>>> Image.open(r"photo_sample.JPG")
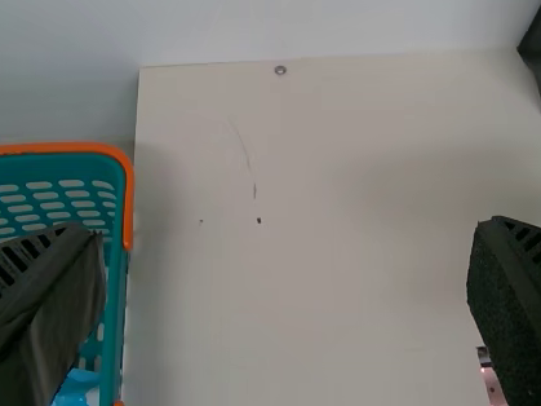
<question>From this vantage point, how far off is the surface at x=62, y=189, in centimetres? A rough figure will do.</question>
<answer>I'd say 56 cm.</answer>
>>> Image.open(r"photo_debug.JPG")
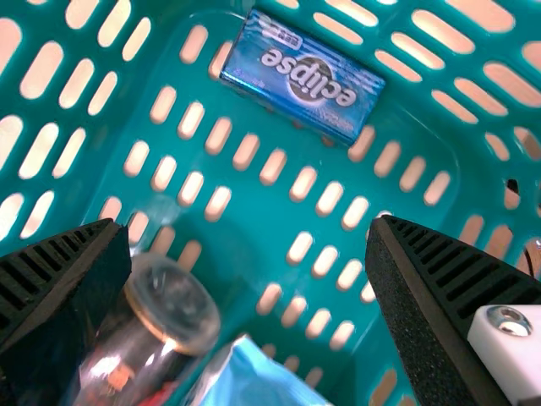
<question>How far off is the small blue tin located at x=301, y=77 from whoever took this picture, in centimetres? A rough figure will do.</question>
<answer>16 cm from the camera.</answer>
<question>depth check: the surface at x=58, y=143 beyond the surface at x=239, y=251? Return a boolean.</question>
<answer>false</answer>
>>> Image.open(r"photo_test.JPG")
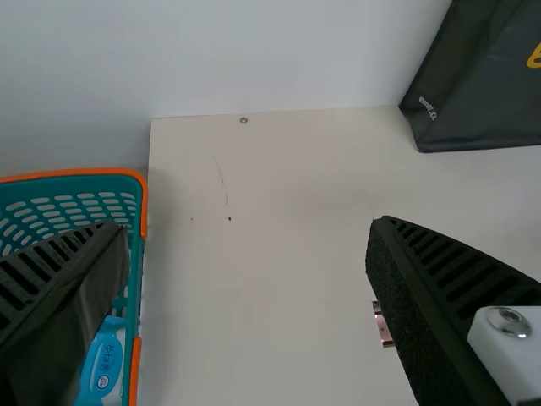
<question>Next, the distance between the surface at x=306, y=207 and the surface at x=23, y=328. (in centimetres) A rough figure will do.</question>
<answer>Somewhere around 48 cm.</answer>
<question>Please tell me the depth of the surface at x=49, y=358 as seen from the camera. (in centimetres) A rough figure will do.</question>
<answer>Approximately 7 cm.</answer>
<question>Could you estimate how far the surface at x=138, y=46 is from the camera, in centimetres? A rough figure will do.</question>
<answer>49 cm or so.</answer>
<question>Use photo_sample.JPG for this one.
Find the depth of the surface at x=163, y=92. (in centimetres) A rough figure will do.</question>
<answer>The camera is 60 cm from the surface at x=163, y=92.</answer>
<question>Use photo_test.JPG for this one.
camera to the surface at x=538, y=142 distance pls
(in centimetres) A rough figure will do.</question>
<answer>It's about 63 cm away.</answer>
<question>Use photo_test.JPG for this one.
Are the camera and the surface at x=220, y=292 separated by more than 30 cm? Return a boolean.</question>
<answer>true</answer>
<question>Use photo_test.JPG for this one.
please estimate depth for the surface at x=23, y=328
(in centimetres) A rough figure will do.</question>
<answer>7 cm from the camera.</answer>
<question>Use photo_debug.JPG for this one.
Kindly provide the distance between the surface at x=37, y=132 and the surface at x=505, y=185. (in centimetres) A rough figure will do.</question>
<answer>Estimated: 22 cm.</answer>
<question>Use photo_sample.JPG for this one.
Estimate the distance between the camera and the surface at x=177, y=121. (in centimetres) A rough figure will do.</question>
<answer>I'd estimate 58 cm.</answer>
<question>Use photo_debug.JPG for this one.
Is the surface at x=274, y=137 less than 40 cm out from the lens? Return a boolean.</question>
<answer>true</answer>
